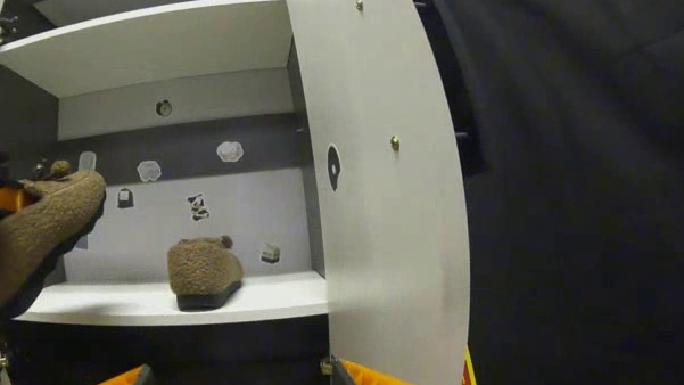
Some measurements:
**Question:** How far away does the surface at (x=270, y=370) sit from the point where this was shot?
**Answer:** 541 mm

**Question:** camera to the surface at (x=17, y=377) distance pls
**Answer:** 297 mm

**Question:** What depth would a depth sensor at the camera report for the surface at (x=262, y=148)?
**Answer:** 686 mm

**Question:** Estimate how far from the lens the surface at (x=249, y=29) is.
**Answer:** 498 mm

